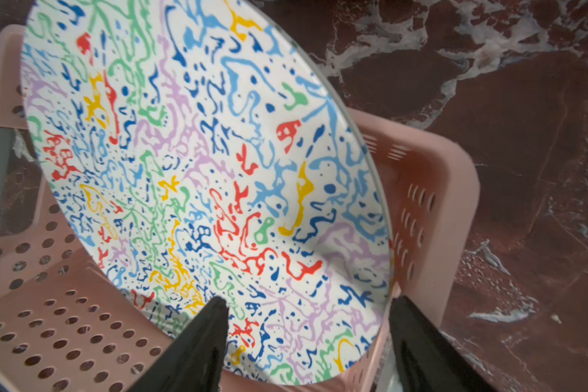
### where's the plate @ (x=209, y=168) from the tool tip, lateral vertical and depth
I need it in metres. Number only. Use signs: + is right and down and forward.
[-0.05, -0.03, 0.05]

